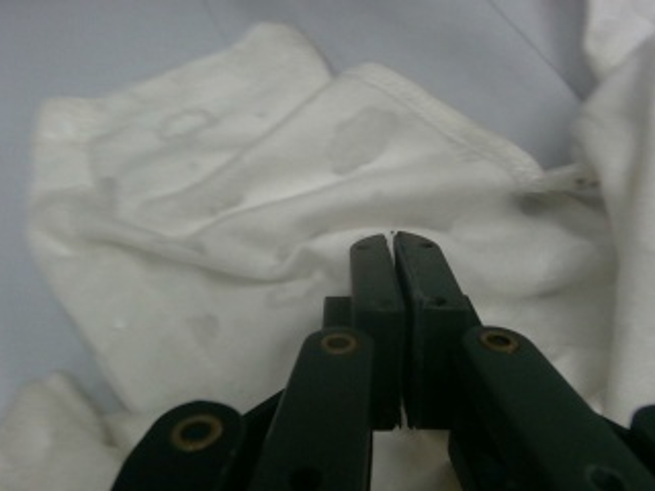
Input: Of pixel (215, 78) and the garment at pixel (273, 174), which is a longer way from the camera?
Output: Pixel (215, 78).
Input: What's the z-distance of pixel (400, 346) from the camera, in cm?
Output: Approximately 7.6cm.
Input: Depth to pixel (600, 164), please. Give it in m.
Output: Approximately 0.105m.
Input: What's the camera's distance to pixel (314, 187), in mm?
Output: Approximately 123mm.
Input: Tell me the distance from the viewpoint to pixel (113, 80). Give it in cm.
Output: Approximately 16.4cm.
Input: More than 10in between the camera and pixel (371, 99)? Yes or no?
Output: No.
